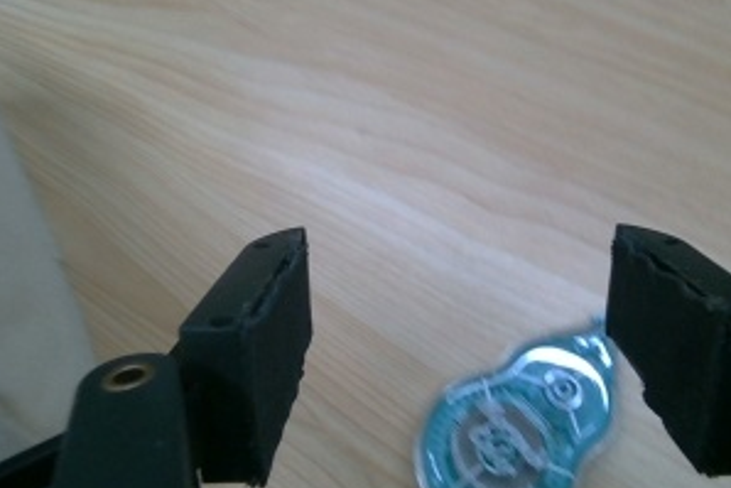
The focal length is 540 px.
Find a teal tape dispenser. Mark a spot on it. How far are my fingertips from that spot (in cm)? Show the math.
Where the fingertips would meet: at (458, 256), depth ≈ 11.2 cm
Teal tape dispenser: at (518, 420), depth ≈ 17.6 cm
Ahead = object depth - fingertip depth = 17.6 - 11.2 = 6.4 cm
Right of the fingertips ≈ 2.5 cm
Down from the fingertips ≈ 5.8 cm
Distance = sqrt(ahead^2 + right^2 + down^2) = sqrt(6.4^2 + 2.5^2 + 5.8^2) = 9.0 cm
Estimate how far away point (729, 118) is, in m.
0.250
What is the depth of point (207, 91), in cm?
25.8
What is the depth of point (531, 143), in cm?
24.2
